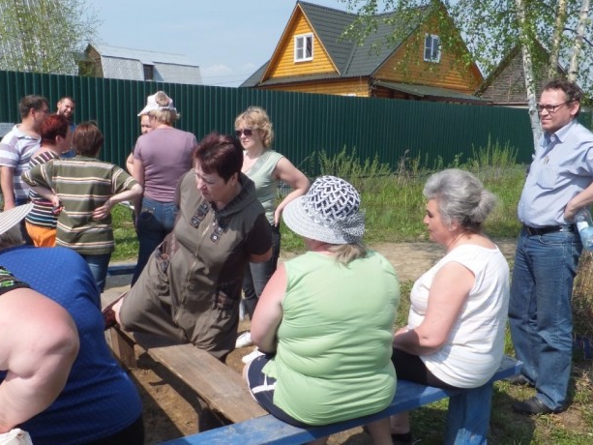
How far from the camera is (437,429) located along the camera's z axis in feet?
10.5

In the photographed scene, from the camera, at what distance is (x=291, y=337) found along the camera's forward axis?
7.06ft

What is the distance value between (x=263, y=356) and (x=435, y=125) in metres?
13.0

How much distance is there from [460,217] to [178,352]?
1487mm

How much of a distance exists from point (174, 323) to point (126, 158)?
6.60 meters

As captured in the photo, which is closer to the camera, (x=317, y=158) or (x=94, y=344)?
(x=94, y=344)

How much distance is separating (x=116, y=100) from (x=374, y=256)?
769 cm

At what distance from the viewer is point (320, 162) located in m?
11.9

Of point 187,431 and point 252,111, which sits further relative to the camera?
point 252,111

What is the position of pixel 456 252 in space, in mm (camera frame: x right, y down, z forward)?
(676, 125, 2480)

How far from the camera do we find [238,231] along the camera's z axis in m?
2.73

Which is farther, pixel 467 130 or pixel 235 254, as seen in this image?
pixel 467 130

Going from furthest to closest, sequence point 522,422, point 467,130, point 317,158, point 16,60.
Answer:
point 16,60 → point 467,130 → point 317,158 → point 522,422

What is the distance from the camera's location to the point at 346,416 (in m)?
2.23

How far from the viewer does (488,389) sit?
2715 mm

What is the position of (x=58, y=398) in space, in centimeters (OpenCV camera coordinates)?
(-70, 52, 172)

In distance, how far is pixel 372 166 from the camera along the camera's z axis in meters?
11.1

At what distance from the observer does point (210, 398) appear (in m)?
2.46

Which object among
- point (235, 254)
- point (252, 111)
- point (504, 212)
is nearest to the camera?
point (235, 254)

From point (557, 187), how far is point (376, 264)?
5.16 feet

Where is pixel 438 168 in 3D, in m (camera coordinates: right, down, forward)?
(3.57, -1.35, 14.70)

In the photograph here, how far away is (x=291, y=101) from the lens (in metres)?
11.5

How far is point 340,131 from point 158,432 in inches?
393
